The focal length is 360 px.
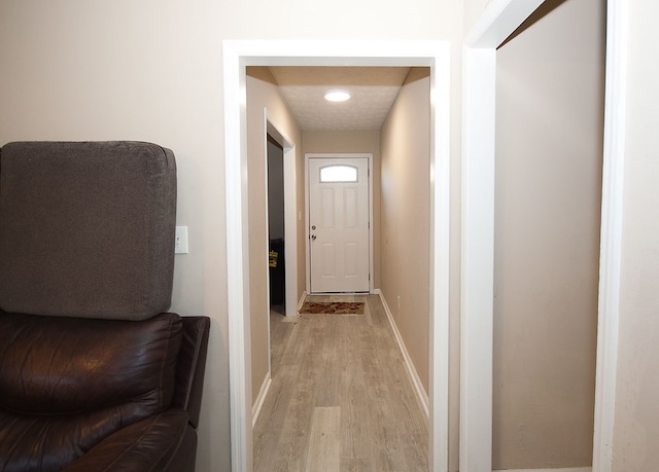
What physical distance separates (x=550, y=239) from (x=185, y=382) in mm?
1755

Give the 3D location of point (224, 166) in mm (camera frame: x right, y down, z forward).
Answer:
(-461, -309, 1598)

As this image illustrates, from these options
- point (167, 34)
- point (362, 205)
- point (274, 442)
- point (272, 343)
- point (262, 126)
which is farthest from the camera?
point (362, 205)

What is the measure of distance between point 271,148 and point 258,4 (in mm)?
4262

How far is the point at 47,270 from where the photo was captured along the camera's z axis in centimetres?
137

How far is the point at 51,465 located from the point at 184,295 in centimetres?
71

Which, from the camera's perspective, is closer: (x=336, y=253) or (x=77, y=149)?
(x=77, y=149)

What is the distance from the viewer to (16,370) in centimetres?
127

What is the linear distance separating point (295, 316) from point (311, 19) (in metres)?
3.63

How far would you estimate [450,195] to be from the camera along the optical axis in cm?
163

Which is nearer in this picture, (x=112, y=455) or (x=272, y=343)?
(x=112, y=455)

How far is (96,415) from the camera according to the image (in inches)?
49.3

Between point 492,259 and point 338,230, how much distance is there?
163 inches

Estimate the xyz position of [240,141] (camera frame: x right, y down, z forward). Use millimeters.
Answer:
(-393, -418, 1597)

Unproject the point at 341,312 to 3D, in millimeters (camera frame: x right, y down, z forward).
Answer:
(155, 998, 4742)

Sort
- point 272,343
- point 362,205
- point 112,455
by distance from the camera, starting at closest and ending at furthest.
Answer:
point 112,455 < point 272,343 < point 362,205

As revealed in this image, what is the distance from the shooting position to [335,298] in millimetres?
5461

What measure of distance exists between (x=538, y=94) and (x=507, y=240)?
2.31 feet

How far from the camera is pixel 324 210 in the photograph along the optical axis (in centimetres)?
566

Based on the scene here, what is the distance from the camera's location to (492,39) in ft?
4.71

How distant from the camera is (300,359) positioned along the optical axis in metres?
3.32

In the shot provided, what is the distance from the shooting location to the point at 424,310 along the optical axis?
2447mm

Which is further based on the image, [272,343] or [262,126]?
[272,343]
